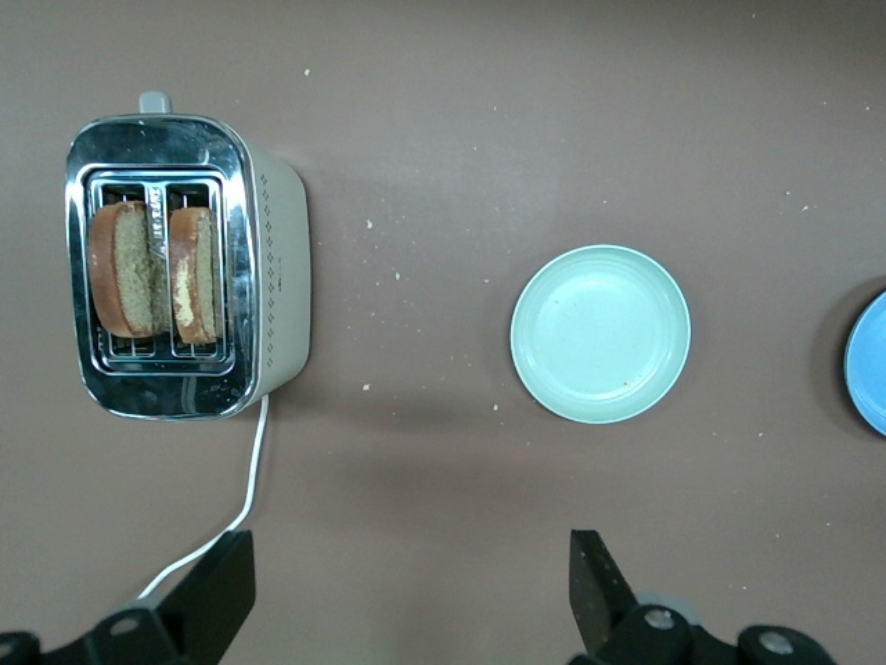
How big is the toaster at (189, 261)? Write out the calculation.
True size ≈ 24.3 cm
Edge pixels: (181, 115), (198, 418)
Size in pixels = √((198 - 181)² + (418 - 115)²) = 303 px
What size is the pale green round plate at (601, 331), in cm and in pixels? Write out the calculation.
True size ≈ 19.7 cm
Edge pixels: (511, 334), (690, 334)
Size in pixels = 690 - 511 = 179 px
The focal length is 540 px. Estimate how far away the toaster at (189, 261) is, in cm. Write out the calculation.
Depth = focal length × true size / size in pixels = 540 × 24.3 / 303 = 43.3 cm
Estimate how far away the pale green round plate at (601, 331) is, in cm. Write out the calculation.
Depth = focal length × true size / size in pixels = 540 × 19.7 / 179 = 59.4 cm
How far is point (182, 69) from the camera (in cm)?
58.4
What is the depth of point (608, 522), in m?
0.638
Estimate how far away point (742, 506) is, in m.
0.633
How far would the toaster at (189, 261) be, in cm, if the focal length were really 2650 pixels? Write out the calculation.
Depth = focal length × true size / size in pixels = 2650 × 24.3 / 303 = 212.5 cm
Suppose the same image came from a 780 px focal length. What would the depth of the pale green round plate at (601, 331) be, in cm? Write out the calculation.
Depth = focal length × true size / size in pixels = 780 × 19.7 / 179 = 85.8 cm
